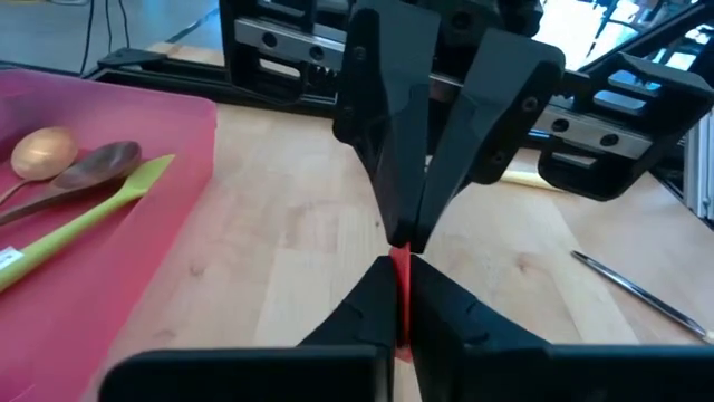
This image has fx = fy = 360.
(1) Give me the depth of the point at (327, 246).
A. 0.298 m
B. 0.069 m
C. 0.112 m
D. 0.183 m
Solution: A
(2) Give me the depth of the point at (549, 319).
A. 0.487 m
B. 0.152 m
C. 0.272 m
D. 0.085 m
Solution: C
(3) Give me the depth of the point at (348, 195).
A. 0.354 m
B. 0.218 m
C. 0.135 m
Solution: A
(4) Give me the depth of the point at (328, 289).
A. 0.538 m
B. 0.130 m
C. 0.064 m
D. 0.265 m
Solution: D
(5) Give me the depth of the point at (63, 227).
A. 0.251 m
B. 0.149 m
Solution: A
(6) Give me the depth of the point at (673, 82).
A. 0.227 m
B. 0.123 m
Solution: B
